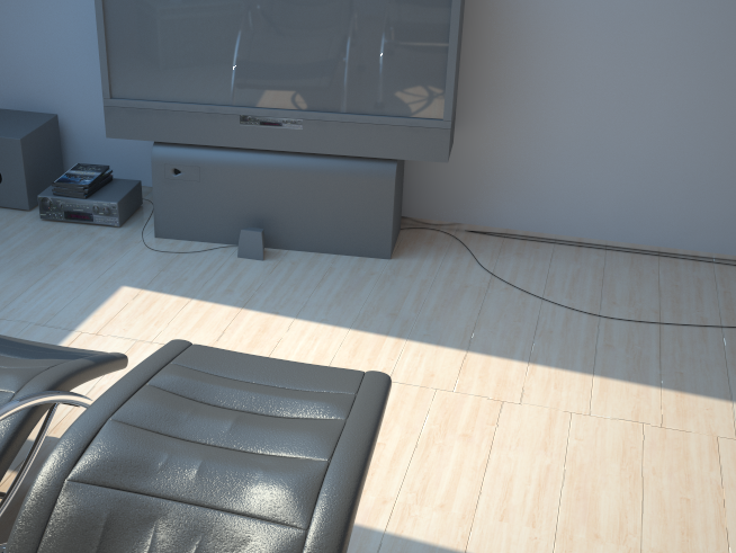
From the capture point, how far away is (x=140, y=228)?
5151 mm

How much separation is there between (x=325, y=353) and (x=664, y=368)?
1338 millimetres

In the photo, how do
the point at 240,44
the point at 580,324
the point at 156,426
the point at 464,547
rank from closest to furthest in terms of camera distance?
the point at 156,426, the point at 464,547, the point at 580,324, the point at 240,44

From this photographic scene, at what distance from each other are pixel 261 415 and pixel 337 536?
1.58 ft

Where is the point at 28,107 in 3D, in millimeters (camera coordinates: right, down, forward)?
(-1923, -959, 5577)

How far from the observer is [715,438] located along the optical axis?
359cm

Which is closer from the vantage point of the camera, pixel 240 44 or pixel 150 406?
pixel 150 406

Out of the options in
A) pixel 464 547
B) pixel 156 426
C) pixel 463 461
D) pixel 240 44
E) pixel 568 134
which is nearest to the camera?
pixel 156 426

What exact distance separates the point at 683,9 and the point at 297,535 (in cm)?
345

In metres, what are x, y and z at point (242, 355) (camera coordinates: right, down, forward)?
(-0.33, 0.21, 2.62)

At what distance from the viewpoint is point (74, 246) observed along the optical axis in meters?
4.91

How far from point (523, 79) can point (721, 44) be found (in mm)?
868

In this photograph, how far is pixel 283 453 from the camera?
7.27 ft

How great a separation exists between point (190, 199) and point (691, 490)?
2.74m

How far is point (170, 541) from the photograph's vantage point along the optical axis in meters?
2.04

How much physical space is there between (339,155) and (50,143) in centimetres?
174

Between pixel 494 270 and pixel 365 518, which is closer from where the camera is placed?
pixel 365 518

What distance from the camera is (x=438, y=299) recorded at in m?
4.52

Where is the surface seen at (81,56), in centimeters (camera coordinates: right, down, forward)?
(-155, -119, 537)

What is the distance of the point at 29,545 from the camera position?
2036 millimetres

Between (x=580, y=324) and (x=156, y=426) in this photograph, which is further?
(x=580, y=324)

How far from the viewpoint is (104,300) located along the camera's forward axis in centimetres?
439

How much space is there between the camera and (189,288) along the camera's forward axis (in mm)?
4521
